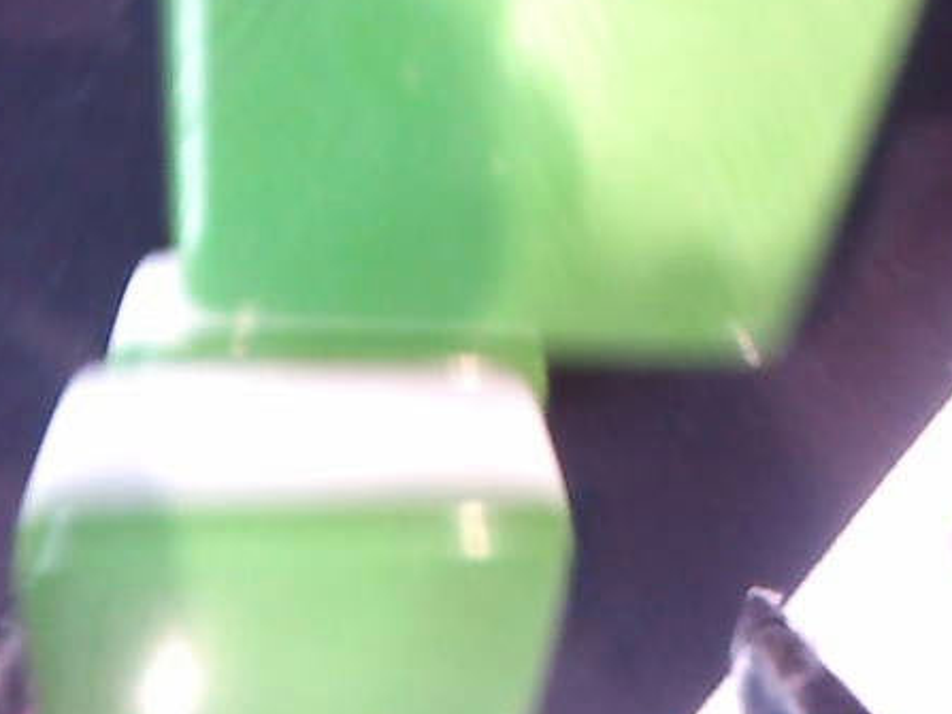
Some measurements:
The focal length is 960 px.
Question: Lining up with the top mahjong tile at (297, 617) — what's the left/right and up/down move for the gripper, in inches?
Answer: Left by 0.2 inches; up by 0.5 inches

